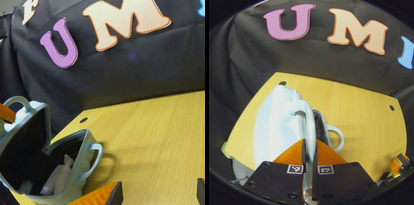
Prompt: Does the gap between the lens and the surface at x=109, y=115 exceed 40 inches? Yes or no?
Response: No.

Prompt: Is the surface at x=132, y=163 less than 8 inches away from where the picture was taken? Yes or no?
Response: No.

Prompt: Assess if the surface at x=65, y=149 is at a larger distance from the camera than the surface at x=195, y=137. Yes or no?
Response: Yes.

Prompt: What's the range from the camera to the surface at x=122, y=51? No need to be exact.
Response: 26 inches.

